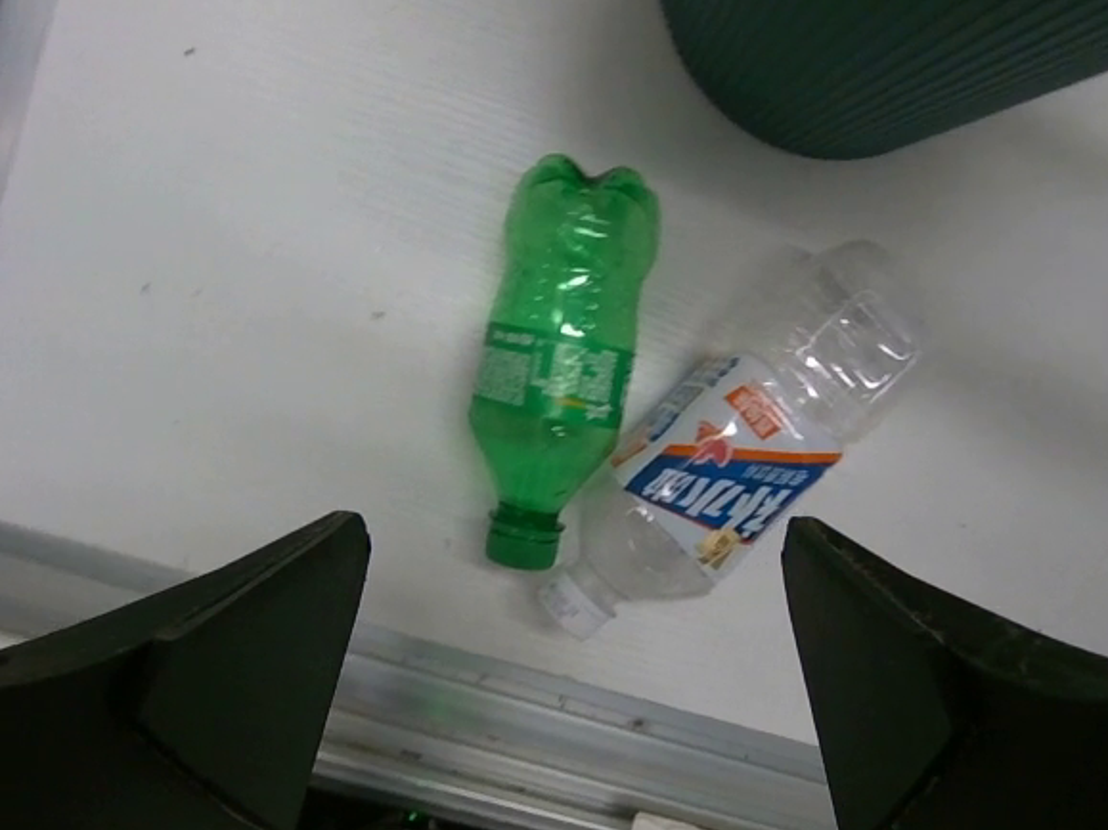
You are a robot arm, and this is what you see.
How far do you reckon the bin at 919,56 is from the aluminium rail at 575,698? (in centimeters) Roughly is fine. 29
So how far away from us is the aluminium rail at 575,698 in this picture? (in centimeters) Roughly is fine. 36
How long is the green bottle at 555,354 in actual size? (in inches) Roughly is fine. 6
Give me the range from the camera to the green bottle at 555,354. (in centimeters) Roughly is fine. 28
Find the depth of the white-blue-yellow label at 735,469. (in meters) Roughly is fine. 0.29
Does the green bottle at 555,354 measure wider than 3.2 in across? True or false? false
